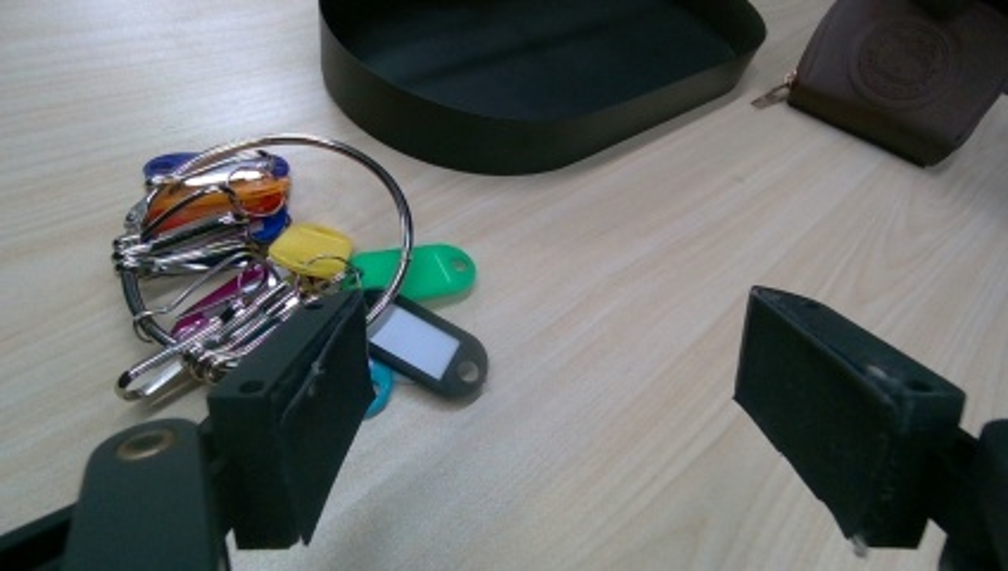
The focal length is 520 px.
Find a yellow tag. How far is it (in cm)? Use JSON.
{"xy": [312, 248], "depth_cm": 16.7}
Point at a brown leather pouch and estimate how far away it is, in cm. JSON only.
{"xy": [902, 74], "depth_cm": 30.4}
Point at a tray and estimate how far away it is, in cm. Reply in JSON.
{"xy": [498, 86], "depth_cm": 26.8}
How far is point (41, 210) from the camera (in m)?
0.167
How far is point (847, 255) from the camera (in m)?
0.246
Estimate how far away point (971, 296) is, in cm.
24.8
